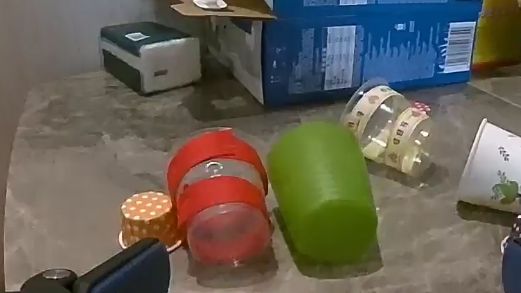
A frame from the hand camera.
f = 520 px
**Sliding the camera sideways to get the paper cup at <509, 175> out of the shot quickest, which way should it move, left or right?**
left

**Were the wrist camera rolled upside down about its lens axis, would the paper cup at <509, 175> show up to the left or right of the green plastic cup at <317, 165>?**
left

